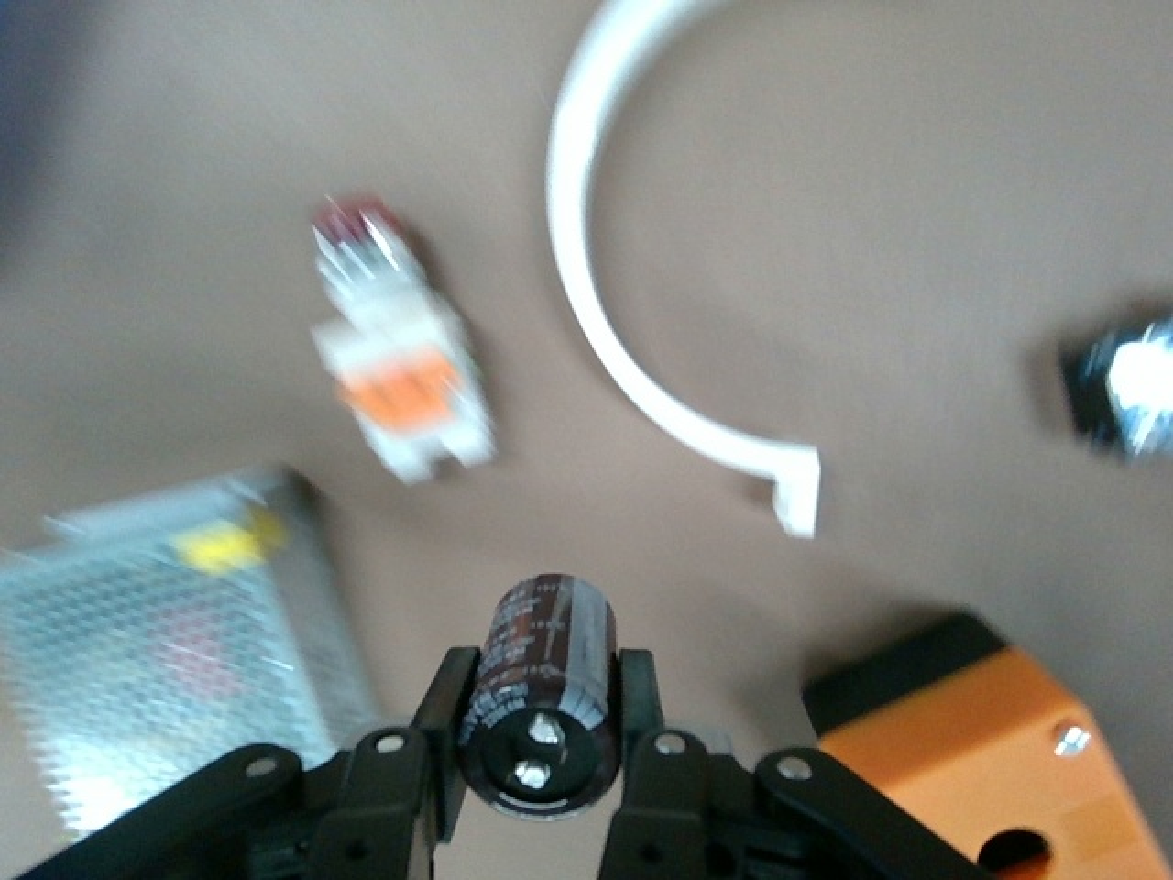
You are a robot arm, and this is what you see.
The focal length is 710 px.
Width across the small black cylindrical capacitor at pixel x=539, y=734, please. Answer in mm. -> 25 mm
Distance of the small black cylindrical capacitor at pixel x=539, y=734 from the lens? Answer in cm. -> 12.4 cm
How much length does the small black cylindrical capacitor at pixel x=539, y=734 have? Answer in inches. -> 2.0 in
